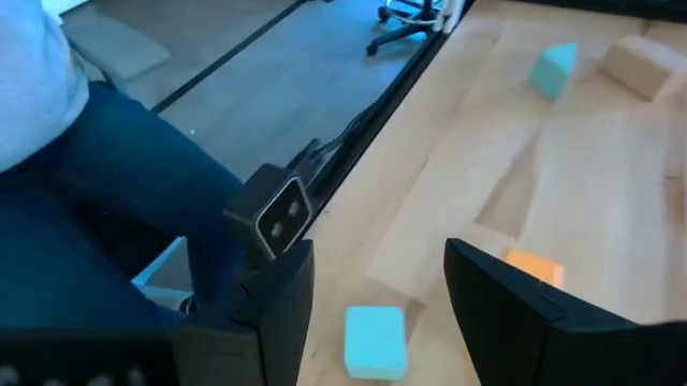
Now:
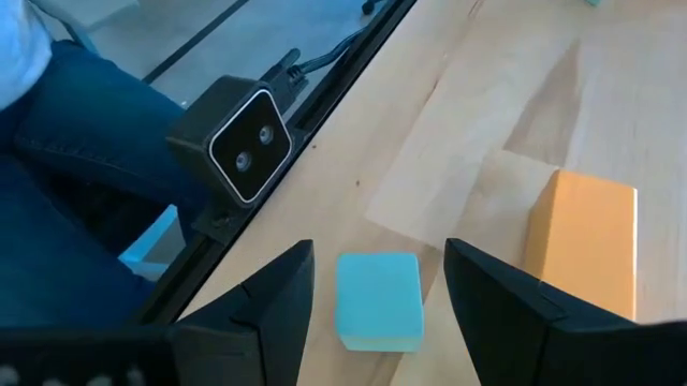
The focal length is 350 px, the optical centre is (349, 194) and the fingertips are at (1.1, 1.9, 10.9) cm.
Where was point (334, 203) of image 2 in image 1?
[342, 259]
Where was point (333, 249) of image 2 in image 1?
[341, 298]
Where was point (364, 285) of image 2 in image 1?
[364, 331]
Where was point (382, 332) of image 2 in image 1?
[376, 365]
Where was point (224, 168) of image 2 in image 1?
[264, 236]
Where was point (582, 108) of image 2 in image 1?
[537, 191]
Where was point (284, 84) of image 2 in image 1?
[308, 165]
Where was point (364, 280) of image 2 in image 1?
[364, 327]
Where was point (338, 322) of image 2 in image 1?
[345, 356]
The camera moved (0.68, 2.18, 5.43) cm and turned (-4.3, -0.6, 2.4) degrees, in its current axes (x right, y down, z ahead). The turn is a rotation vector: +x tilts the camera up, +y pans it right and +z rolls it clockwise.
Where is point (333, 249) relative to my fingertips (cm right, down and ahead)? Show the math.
In image 1: (341, 298)
Lens distortion: small
Without the rotation = (341, 298) rotated by (4.3, 0.6, -2.4) degrees = (349, 270)
Disparity in y = 270 - 249 = 21 px
Pixels from centre = 270 - 194 = 76 px
Depth = (focal length · move down - pixels from centre · move ahead) / disparity = (350 · 2.18 - 76 · 5.43) / 21 = (763 - 412.68) / 21 = 350.32 / 21 = 16.7 cm
Right of the camera = (x - centre x) · depth / focal length = (333 - 349) · 16.7 / 350 = -0.8 cm
Down from the camera = (y - centre y) · depth / focal length = (249 - 194) · 16.7 / 350 = 2.6 cm
Offset = (right, down, depth) - fingertips = (-0.8, 2.6, 16.7) - (1.1, 1.9, 10.9) = (-1.9, 0.7, 5.8) cm
Between the fingers? no
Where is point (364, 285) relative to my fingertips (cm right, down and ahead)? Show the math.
In image 1: (364, 331)
Lens distortion: small
Without the rotation = (364, 331) rotated by (4.3, 0.6, -2.4) degrees = (372, 301)
Disparity in y = 301 - 285 = 16 px
Pixels from centre = 301 - 194 = 107 px
Depth = (focal length · move down - pixels from centre · move ahead) / disparity = (350 · 2.18 - 107 · 5.43) / 16 = (763 - 581.01) / 16 = 181.99 / 16 = 11.4 cm
Right of the camera = (x - centre x) · depth / focal length = (364 - 349) · 11.4 / 350 = 0.5 cm
Down from the camera = (y - centre y) · depth / focal length = (285 - 194) · 11.4 / 350 = 3.0 cm
Offset = (right, down, depth) - fingertips = (0.5, 3.0, 11.4) - (1.1, 1.9, 10.9) = (-0.6, 1.1, 0.5) cm
Between the fingers? maybe
